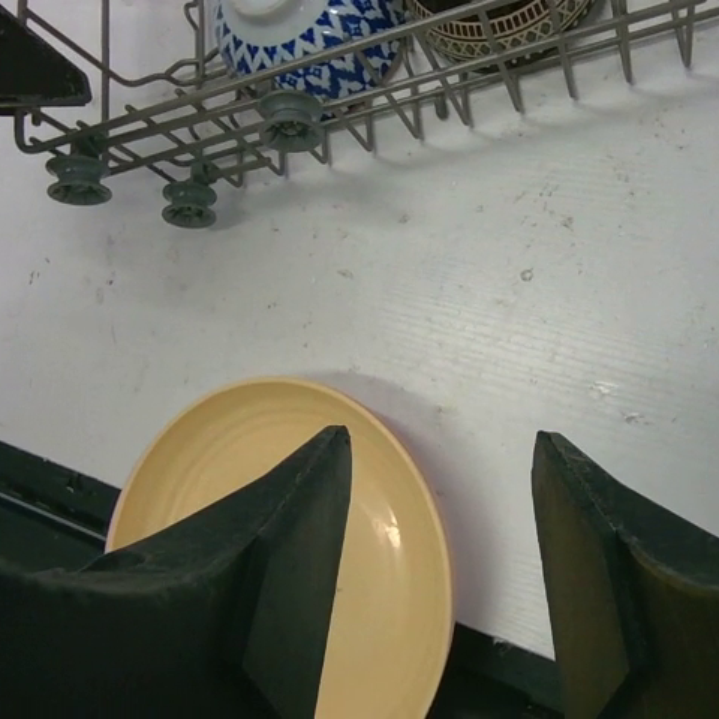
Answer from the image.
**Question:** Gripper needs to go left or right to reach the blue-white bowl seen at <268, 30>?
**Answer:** Looks like left.

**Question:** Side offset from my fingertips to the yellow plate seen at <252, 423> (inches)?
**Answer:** It's 4.0in left.

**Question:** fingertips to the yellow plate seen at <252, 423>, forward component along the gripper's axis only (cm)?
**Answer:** 11.4cm more.

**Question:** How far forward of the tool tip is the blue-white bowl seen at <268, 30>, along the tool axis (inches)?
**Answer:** Close to 10.7in.

